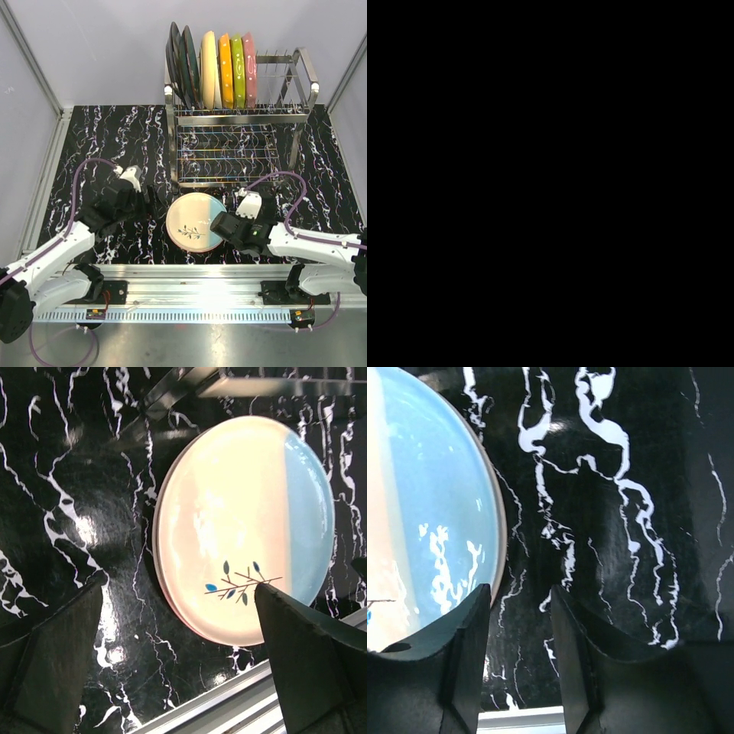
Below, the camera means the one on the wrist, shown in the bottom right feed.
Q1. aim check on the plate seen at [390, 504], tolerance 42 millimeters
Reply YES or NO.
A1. NO

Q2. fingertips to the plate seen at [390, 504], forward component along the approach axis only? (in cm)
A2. roughly 5.9 centimeters

